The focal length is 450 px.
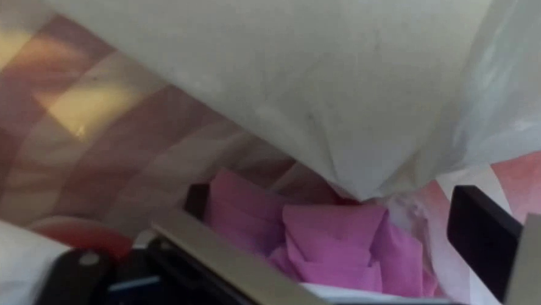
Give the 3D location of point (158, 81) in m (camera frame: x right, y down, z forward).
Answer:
(-0.045, -0.028, 0.175)

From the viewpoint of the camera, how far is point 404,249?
17.0cm

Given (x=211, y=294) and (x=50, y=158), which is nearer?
(x=211, y=294)

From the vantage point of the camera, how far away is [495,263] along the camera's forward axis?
0.139m

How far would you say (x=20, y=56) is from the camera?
0.540ft

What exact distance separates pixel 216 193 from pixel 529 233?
98 mm

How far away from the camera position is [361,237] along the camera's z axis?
16.2 centimetres

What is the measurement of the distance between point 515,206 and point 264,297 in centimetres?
17.2

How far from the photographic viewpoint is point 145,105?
0.583ft

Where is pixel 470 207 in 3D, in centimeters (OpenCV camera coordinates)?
(6.6, 1.8, 15.3)

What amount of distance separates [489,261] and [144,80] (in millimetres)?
136

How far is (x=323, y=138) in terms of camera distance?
0.579ft

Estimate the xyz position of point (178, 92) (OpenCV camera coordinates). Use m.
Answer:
(-0.037, -0.024, 0.178)

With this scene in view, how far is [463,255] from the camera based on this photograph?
0.158m

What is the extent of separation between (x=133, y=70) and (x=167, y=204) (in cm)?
6.0

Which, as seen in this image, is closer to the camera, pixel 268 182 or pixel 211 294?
pixel 211 294

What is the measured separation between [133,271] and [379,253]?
96mm

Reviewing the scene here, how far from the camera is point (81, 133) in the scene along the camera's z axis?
17.8 centimetres

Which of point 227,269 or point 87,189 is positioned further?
point 87,189

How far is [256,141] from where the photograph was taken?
18.8 cm
